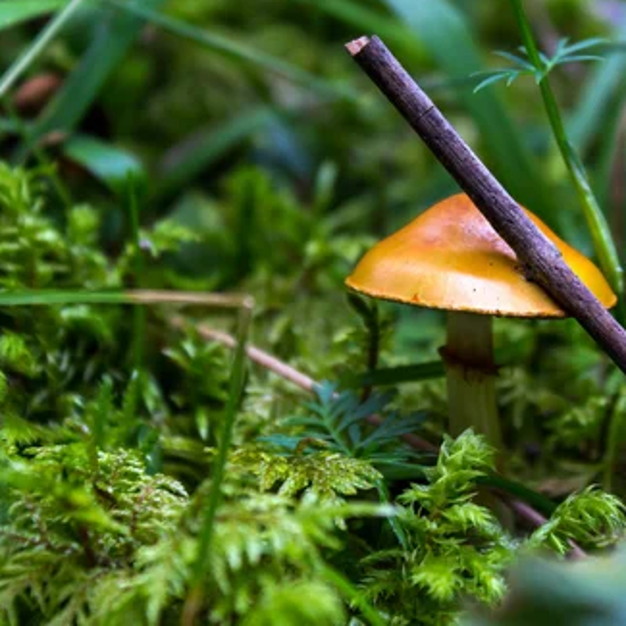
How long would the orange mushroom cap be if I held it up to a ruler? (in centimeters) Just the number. 3.4
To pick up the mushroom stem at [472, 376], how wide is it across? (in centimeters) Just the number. 0.8
